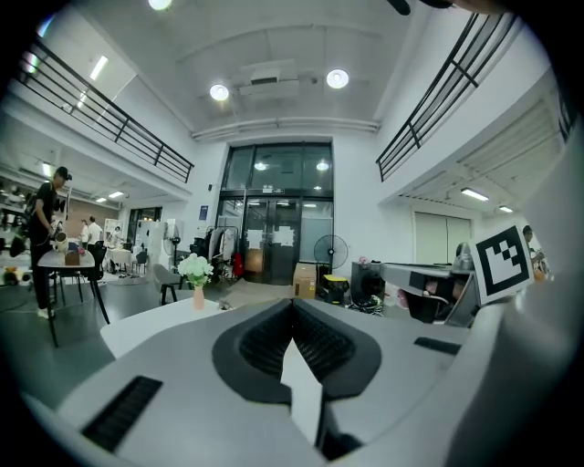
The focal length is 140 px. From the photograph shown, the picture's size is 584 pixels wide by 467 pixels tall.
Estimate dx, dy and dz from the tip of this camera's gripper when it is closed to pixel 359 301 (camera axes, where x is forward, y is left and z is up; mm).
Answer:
(2595, -1495, -1510)

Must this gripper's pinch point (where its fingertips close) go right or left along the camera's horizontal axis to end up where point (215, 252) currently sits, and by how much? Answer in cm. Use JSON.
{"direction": "left", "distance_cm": 214.9}

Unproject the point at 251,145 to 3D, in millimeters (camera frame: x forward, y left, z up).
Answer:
(4777, 1551, 3343)

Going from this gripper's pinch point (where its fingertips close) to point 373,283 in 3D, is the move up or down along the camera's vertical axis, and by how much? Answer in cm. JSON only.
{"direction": "down", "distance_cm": 111.6}

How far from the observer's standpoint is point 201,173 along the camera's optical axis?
14.444 feet

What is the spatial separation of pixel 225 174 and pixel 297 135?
2.977 m

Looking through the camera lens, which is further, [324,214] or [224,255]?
[324,214]

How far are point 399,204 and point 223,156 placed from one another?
6.220m

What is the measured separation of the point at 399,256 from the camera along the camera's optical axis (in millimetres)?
3456

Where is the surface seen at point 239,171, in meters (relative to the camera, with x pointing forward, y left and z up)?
(4.737, 1.921, 2.207)

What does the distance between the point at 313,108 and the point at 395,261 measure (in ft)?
19.032

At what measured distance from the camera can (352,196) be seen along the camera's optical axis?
3.810 metres

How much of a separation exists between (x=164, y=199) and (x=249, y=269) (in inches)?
171.92

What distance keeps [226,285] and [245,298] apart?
0.944 metres

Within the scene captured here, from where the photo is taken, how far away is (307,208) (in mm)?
4212

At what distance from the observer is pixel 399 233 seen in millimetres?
3533

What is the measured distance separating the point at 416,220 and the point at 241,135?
6769mm

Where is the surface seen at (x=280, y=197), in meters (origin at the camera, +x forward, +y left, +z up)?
(4.323, 0.342, 1.078)

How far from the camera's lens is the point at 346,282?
274.6cm

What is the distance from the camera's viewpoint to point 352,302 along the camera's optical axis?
283.5 cm

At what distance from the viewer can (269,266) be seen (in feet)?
13.474

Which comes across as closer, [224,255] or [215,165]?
[224,255]

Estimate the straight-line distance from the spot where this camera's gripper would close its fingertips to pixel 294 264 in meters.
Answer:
4.043

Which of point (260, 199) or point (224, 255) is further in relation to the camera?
point (260, 199)

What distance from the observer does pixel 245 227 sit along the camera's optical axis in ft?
14.174
